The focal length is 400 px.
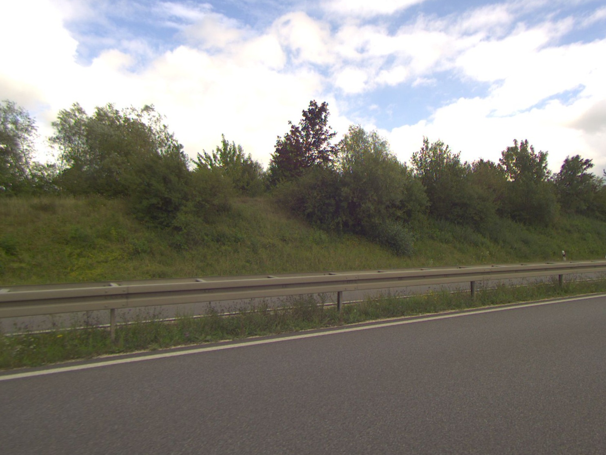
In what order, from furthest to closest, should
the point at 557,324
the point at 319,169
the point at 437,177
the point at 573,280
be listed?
1. the point at 437,177
2. the point at 319,169
3. the point at 573,280
4. the point at 557,324

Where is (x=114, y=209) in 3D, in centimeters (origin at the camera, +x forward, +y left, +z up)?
(2197, 1029, 96)

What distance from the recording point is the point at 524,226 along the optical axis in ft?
133

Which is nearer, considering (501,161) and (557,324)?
(557,324)

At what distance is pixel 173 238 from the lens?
20.4 metres

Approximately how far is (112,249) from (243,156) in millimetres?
19955

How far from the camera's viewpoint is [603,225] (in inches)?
1920

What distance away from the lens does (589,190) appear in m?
48.0

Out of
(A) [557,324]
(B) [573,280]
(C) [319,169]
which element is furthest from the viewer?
(C) [319,169]

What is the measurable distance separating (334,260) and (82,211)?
542 inches

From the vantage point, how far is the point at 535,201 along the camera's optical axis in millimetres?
40330

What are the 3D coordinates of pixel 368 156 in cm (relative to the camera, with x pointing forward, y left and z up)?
(2575, -417, 436)

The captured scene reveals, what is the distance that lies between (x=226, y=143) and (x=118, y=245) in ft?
54.8

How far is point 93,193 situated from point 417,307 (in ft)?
65.9

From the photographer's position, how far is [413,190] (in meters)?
29.7

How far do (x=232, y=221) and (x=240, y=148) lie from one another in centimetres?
1414

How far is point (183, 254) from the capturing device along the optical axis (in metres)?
19.9

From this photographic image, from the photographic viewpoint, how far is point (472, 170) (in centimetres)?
3381

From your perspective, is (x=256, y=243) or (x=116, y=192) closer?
(x=256, y=243)

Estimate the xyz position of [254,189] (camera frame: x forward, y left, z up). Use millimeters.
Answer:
(32732, 4005, 2958)

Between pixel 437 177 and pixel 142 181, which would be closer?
pixel 142 181

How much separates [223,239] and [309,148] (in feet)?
34.3

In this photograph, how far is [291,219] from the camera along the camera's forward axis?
26709mm
